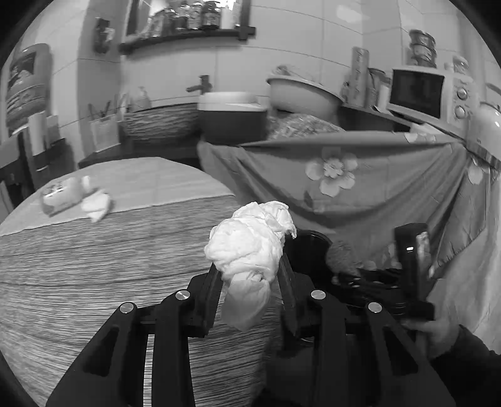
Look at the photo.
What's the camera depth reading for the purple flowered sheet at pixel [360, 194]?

around 19.9 inches

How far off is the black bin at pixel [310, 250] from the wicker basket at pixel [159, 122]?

around 25.9 inches

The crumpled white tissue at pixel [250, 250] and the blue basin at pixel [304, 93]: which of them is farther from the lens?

the blue basin

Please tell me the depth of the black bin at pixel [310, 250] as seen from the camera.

around 21.4 inches

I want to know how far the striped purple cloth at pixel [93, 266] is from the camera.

around 7.3 inches

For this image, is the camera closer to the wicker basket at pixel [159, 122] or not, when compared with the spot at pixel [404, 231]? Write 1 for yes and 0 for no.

0

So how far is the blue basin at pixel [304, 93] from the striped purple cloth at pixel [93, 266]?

around 30.6 inches

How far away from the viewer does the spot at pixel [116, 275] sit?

around 7.3 inches

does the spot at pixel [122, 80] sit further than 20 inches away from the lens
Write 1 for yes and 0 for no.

1

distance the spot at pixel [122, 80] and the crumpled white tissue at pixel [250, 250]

around 49.0 inches

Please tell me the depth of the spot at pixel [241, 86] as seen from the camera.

around 34.8 inches

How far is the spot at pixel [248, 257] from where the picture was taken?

around 4.2 inches

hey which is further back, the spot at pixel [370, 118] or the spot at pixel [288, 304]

the spot at pixel [370, 118]

